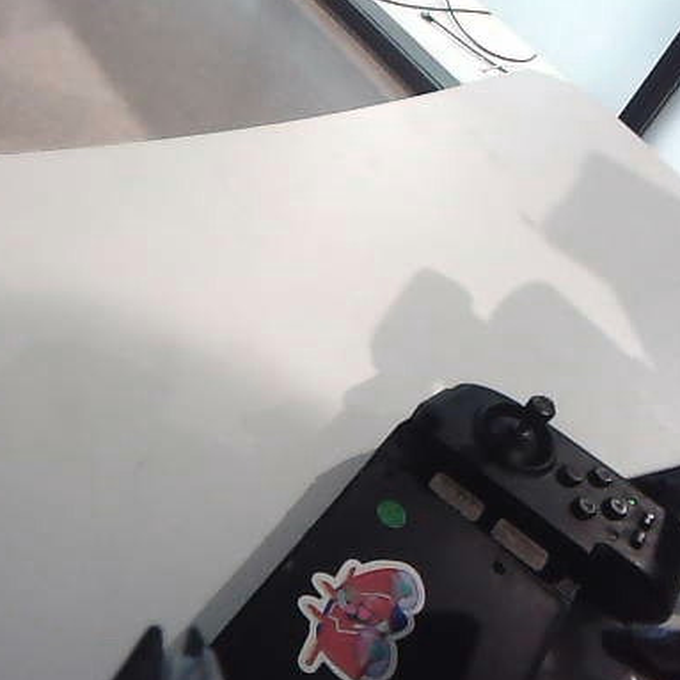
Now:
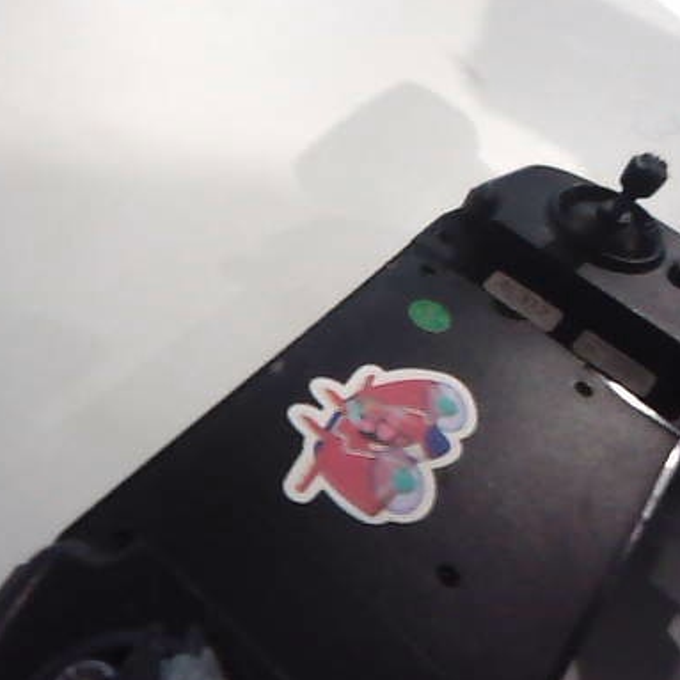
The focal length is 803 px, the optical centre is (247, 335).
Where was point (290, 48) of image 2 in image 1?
[401, 193]
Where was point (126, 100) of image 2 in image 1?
[293, 206]
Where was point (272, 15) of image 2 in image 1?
[394, 172]
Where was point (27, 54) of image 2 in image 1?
[242, 174]
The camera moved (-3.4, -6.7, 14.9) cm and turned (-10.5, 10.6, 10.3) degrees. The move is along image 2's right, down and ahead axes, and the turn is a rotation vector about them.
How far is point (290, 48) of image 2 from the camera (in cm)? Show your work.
Same point in image 1: (401, 193)
Lens distortion: small
Corrected for the turn = (401, 193) rotated by (10.5, -10.6, -10.3) degrees = (213, 25)
Shift in x = 213 - 290 = -77 px
Pixels from centre = 213 - 247 = -34 px
Depth = (focal length * move right - pixels from centre * move ahead) / shift = (803 * (-3.4) - (-34) * 14.9) / (-77) = (-2730.2 - (-506.6)) / (-77) = -2223.6 / (-77) = 28.9 cm
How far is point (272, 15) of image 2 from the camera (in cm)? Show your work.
Same point in image 1: (394, 172)
Lens distortion: small
Corrected for the turn = (394, 172) rotated by (10.5, -10.6, -10.3) degrees = (202, 3)
Shift in x = 202 - 272 = -70 px
Pixels from centre = 202 - 247 = -45 px
Depth = (focal length * move right - pixels from centre * move ahead) / shift = (803 * (-3.4) - (-45) * 14.9) / (-70) = (-2730.2 - (-670.5)) / (-70) = -2059.7 / (-70) = 29.4 cm
